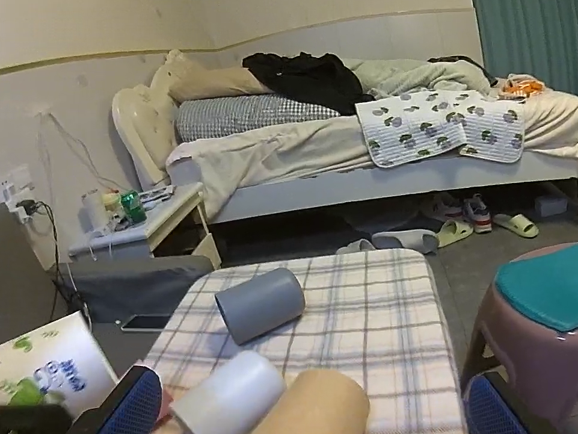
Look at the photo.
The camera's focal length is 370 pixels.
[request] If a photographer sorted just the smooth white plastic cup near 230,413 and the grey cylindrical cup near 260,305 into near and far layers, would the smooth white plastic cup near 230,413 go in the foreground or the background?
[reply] The foreground.
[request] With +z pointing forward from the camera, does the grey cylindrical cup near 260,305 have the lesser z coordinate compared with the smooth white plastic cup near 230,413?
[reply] No.
